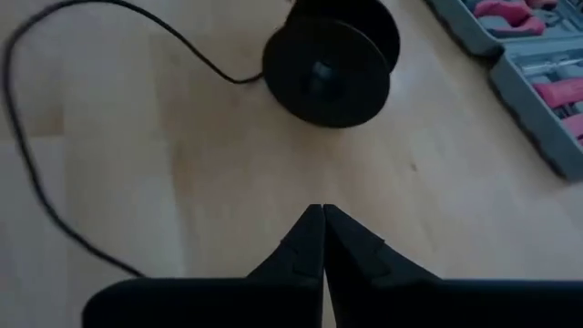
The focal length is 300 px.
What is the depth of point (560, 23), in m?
0.33
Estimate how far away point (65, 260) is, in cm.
11.7
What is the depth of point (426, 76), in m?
0.24
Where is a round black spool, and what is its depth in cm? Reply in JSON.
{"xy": [331, 55], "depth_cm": 14.7}
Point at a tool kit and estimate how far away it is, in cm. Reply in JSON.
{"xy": [523, 31], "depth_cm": 28.3}
